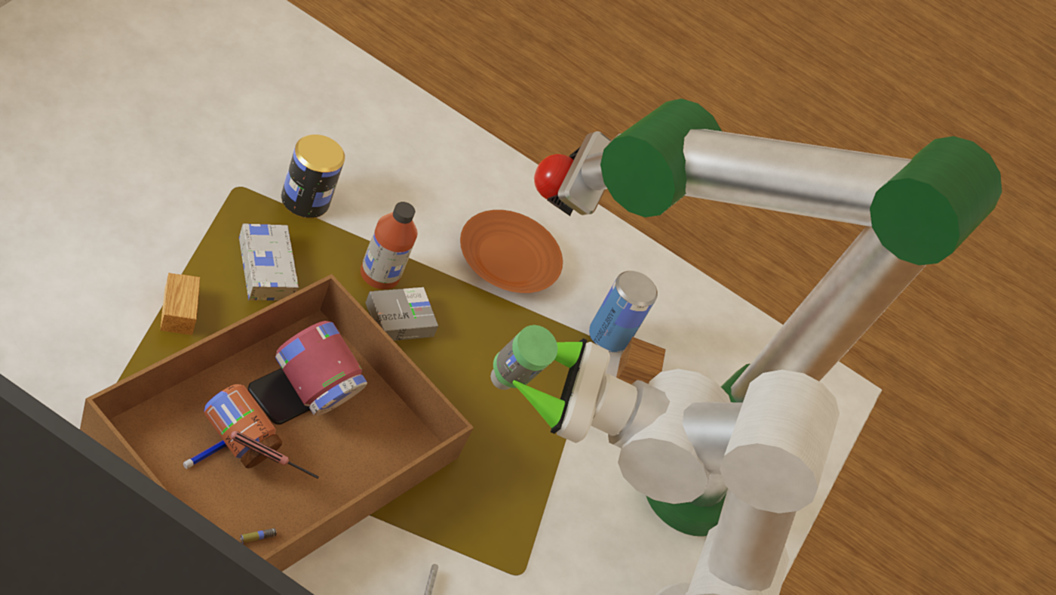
Query: How far does the camera sit from the box located at x=403, y=312? Give it in m. No need to be exact. Reply in plain English.
Result: The camera's distance to the box located at x=403, y=312 comes out to 2.2 m.
Query: How far does the camera sit from the pencil located at x=204, y=454? Give it in m. No need to be exact. Reply in plain English.
Result: The camera's distance to the pencil located at x=204, y=454 comes out to 2.0 m.
Query: How far does the camera sit from the bottle located at x=524, y=357? Give it in m. No need to be exact. Reply in plain English.
Result: The camera's distance to the bottle located at x=524, y=357 comes out to 1.8 m.
Query: How far does the camera sit from the point at x=564, y=273? Give it in m. No need to be exact. Reply in plain English.
Result: The camera's distance to the point at x=564, y=273 comes out to 2.4 m.
